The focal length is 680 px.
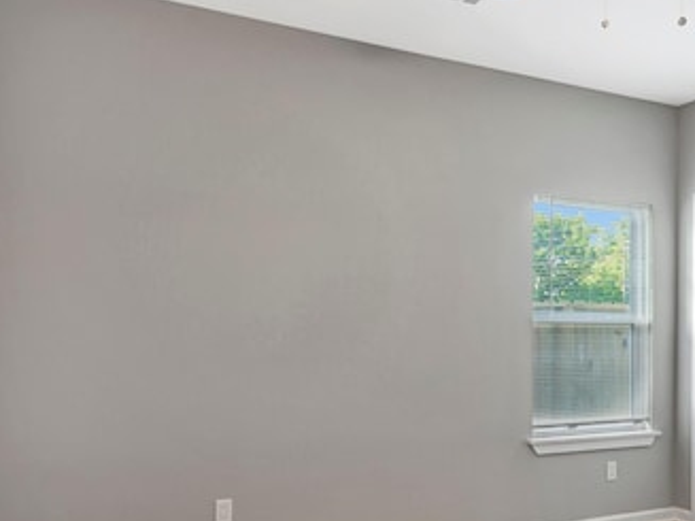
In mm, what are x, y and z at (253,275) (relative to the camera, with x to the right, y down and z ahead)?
(-462, 87, 3574)

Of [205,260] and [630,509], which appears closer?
[205,260]

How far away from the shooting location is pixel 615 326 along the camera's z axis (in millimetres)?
4404

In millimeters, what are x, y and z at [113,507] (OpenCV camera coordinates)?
(-1082, 1160, 3234)

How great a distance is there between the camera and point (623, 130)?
453cm

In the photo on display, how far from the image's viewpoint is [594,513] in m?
4.16

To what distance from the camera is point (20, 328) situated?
3187 mm

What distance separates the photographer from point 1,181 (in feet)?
10.6

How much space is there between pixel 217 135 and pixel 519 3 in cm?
161

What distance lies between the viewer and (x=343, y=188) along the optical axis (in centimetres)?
379

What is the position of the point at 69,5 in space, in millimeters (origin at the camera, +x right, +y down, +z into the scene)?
(-1240, -1138, 3417)

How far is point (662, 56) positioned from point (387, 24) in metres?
1.60

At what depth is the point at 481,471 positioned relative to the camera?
12.9 feet

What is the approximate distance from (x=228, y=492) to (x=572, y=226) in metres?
2.67

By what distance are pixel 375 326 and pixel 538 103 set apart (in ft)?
5.89

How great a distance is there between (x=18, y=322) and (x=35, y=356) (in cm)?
16

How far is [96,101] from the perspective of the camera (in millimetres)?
3411

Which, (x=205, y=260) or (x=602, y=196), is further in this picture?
(x=602, y=196)

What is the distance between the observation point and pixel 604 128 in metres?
4.48

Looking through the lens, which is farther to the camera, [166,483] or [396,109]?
[396,109]

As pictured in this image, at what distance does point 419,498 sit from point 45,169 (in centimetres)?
252
